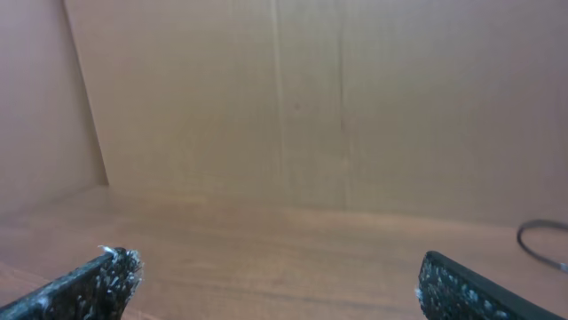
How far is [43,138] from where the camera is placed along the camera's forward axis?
0.866 meters

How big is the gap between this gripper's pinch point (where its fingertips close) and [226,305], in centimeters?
35.0

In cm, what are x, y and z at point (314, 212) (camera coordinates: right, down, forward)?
(7.3, 12.0, 63.4)

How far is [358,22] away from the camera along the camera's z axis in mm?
527

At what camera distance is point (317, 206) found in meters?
0.663

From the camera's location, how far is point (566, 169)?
458 millimetres

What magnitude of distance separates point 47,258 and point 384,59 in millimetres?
762

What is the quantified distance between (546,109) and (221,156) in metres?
0.648

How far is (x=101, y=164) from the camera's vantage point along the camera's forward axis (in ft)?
3.195

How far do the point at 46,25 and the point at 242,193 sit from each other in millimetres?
783

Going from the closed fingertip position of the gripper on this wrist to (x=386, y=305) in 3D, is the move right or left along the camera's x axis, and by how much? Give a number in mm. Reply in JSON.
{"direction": "right", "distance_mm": 134}

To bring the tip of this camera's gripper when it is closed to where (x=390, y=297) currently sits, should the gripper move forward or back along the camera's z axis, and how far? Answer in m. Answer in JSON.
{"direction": "forward", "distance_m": 0.281}

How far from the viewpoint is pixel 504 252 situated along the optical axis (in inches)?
17.17

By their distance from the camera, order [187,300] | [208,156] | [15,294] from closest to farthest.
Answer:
[187,300] < [15,294] < [208,156]

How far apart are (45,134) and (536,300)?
1.181 metres

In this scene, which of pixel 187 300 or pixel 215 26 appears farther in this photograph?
pixel 215 26

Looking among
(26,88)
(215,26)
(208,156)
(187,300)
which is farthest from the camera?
(26,88)

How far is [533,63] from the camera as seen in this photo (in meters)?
0.440

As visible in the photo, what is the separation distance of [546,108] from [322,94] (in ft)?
1.199

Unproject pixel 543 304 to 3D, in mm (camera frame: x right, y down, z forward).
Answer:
(311, 173, 339)

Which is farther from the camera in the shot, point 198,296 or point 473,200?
point 473,200

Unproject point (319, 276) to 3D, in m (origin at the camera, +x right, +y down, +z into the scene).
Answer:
(0.058, 0.176, 0.431)

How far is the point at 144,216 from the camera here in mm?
716

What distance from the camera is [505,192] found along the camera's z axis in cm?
50.1

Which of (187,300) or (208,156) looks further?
(208,156)

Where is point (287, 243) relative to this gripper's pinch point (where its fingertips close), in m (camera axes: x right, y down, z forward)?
(0.010, 0.120, 0.432)

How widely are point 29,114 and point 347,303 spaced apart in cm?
99.5
